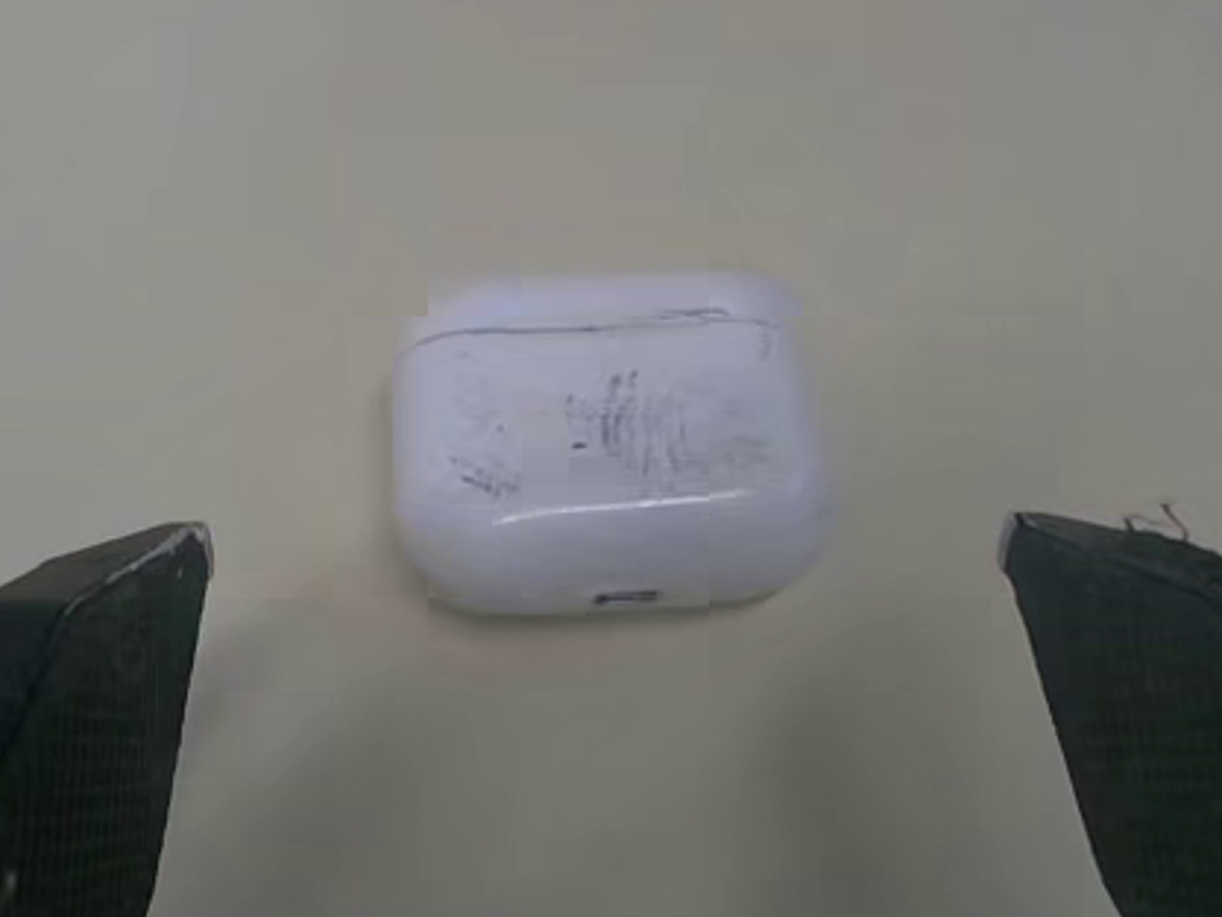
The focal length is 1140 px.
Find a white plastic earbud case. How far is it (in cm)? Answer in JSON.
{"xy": [602, 435], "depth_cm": 11.9}
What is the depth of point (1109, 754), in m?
0.08
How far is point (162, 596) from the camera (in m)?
0.09
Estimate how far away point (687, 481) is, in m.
0.12
